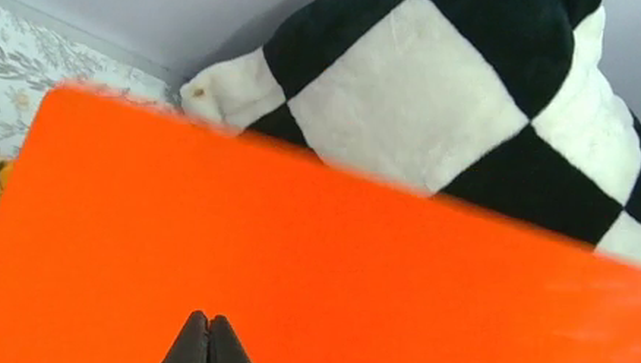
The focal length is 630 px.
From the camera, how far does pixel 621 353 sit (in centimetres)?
29.7

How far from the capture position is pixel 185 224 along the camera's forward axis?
267 mm

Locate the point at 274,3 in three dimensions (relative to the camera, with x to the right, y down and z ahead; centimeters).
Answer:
(-4.8, -17.2, 63.5)

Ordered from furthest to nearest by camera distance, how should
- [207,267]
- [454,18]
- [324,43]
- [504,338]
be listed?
[324,43], [454,18], [504,338], [207,267]

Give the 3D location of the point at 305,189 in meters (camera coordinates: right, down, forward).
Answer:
(-0.008, 0.004, 0.288)

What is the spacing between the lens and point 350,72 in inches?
22.57

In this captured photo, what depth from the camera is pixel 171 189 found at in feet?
0.883

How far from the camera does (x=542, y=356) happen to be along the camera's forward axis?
0.288 metres

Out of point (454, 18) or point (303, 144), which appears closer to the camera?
point (454, 18)

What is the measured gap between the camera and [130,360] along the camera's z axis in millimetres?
246

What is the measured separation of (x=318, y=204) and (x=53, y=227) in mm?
116

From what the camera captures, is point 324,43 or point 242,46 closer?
point 324,43

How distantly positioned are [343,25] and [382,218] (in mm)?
325

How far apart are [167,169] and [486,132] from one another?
0.361 metres

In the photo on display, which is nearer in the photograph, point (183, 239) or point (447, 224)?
point (183, 239)

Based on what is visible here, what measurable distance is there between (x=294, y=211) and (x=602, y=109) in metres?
0.442

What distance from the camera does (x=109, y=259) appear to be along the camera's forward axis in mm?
255

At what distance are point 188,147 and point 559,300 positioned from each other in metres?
0.180

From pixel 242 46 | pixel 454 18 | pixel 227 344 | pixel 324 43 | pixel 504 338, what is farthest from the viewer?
pixel 242 46

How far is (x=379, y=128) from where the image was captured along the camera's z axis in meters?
0.574

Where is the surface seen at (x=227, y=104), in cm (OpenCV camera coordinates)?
(-9.7, -7.7, 64.4)

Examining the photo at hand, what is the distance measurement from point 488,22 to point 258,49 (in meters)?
0.217

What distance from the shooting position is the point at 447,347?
278 mm
